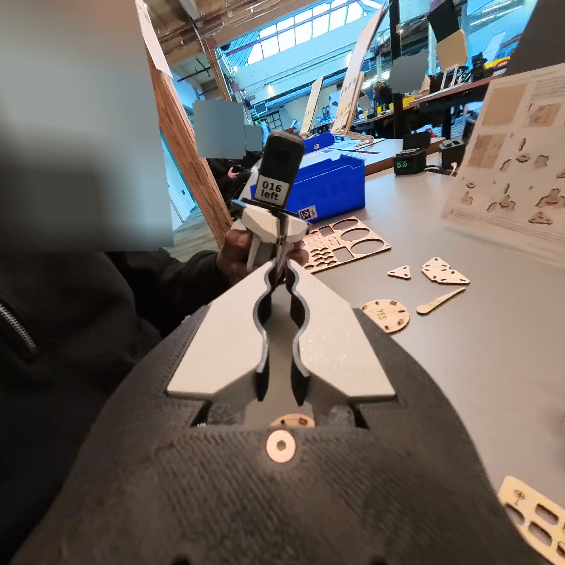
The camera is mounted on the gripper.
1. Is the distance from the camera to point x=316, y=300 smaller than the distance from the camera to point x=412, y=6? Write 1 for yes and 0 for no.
1
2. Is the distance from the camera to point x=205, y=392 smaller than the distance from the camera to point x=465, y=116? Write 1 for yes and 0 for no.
1
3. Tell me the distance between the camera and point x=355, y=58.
Close to 115.5 centimetres.
